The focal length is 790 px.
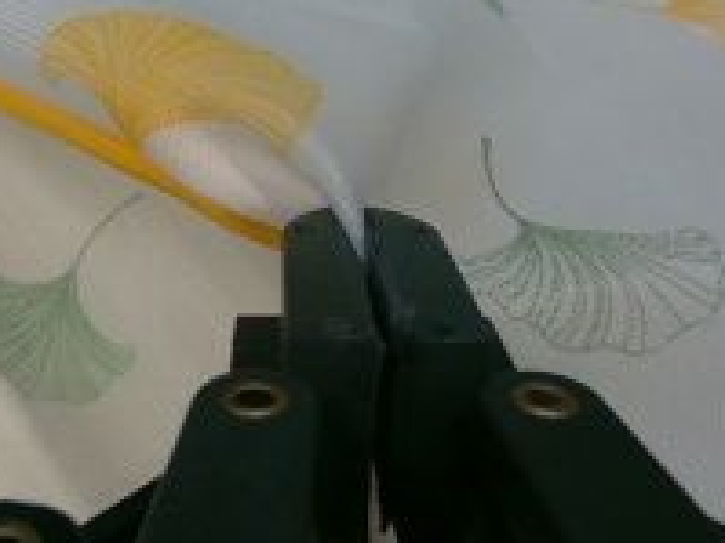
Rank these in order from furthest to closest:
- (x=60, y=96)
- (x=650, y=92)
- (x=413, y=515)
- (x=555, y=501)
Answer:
(x=650, y=92) → (x=60, y=96) → (x=413, y=515) → (x=555, y=501)

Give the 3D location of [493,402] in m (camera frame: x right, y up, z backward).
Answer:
(0.012, -0.012, -0.074)

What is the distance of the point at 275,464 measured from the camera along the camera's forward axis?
0.210 ft

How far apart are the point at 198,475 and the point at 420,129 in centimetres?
16.5

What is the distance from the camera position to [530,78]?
9.14 inches

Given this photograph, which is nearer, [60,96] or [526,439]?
[526,439]

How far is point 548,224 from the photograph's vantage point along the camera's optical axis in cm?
21.3

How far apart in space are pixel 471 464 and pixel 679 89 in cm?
19.6

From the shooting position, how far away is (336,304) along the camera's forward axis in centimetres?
8.6

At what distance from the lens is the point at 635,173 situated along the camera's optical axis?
0.737ft

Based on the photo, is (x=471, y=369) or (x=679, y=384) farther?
(x=679, y=384)

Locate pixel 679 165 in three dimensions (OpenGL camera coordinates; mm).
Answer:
(87, 30, -228)

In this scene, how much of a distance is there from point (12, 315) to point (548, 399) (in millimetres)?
156

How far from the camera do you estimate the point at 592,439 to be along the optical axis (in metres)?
0.07

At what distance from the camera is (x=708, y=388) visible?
200 millimetres

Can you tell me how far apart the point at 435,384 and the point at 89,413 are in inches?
5.13

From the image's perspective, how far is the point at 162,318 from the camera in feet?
0.64

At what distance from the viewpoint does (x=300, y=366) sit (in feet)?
0.26

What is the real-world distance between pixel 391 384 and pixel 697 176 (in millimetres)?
175

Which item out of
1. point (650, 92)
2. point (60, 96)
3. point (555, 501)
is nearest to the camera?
point (555, 501)

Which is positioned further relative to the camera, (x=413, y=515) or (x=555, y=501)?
(x=413, y=515)

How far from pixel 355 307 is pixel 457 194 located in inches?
5.18

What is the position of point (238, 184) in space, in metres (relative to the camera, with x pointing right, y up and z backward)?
(-0.024, 0.017, -0.149)
